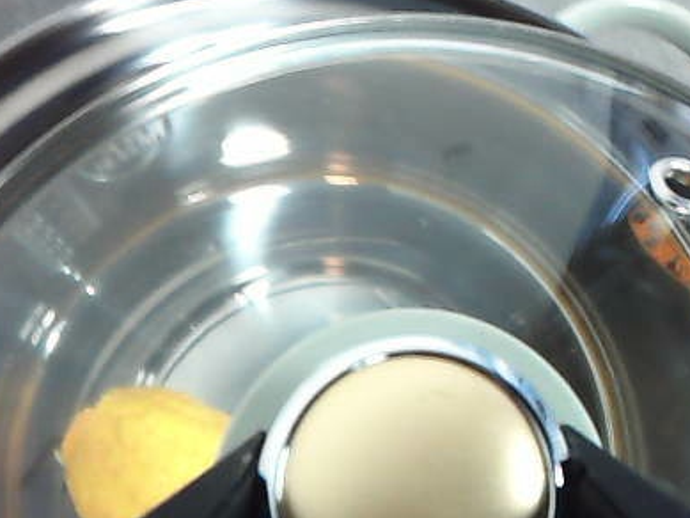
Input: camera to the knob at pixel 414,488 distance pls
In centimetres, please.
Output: The z-distance from the camera to the knob at pixel 414,488 is 10.4 cm.
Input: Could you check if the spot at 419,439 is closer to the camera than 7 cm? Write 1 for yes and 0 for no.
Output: 0
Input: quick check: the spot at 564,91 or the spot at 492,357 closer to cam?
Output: Of the two, the spot at 564,91 and the spot at 492,357, the one nearest the camera is the spot at 492,357.
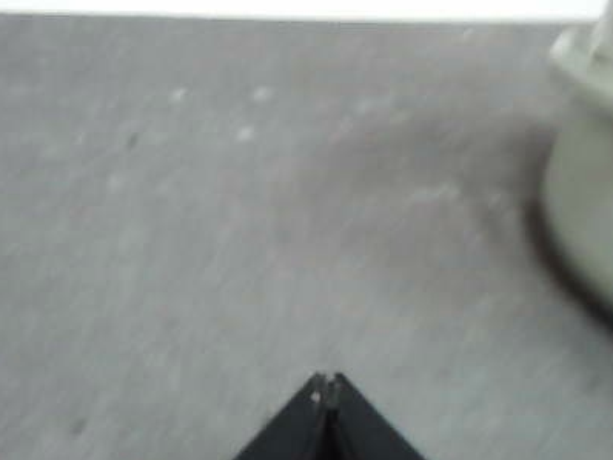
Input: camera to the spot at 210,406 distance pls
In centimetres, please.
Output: The z-distance from the camera to the spot at 210,406 is 28.7 cm.
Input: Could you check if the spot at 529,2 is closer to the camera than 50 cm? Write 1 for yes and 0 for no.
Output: 0
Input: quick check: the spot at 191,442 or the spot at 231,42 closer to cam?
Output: Of the two, the spot at 191,442 and the spot at 231,42, the one nearest the camera is the spot at 191,442.
